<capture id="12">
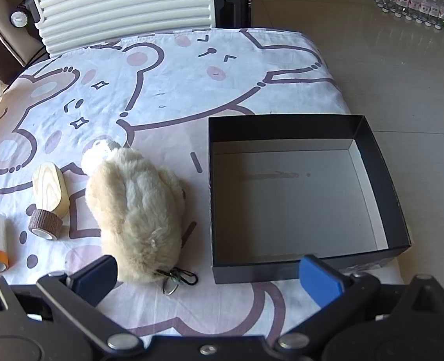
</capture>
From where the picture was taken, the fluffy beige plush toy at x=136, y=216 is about 26.8 centimetres away.
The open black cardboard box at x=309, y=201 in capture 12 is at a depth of 34.3 centimetres.
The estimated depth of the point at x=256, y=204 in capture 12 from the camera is 34.4 centimetres.
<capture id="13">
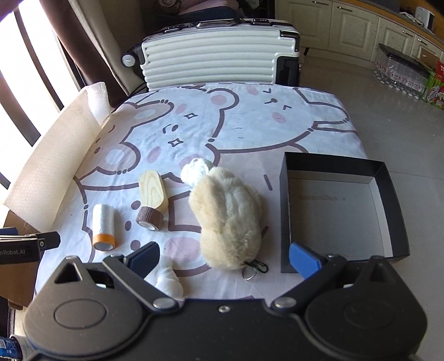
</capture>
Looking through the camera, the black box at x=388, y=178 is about 27.6 centimetres away.
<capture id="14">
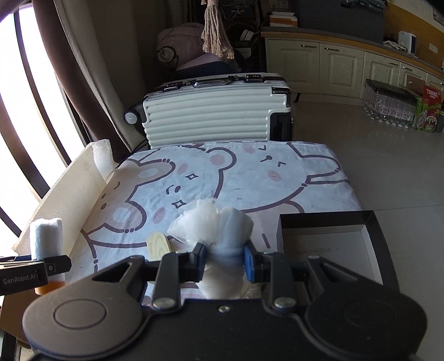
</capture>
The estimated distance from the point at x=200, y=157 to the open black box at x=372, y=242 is 51.2 centimetres.
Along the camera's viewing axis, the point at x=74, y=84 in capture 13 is 51.6 centimetres out.
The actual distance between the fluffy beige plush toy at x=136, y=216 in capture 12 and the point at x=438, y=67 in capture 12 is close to 115.7 centimetres.
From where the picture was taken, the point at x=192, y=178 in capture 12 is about 37.0 centimetres away.
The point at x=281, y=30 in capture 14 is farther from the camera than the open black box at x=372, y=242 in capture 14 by 65.7 centimetres.
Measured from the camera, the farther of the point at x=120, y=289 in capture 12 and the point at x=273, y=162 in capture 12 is the point at x=273, y=162 in capture 12.
